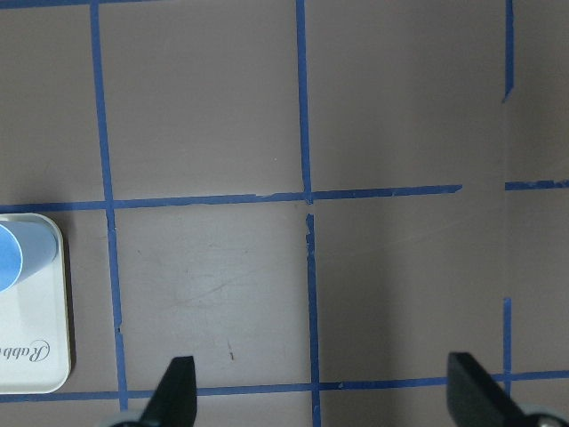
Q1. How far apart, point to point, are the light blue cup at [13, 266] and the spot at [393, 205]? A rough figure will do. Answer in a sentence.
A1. The distance is about 0.43m.

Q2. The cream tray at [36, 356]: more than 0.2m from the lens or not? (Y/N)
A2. Y.

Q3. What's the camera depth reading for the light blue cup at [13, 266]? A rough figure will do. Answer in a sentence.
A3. It's 0.43m away.

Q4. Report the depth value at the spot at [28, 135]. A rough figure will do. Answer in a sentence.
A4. I'd say 0.49m.

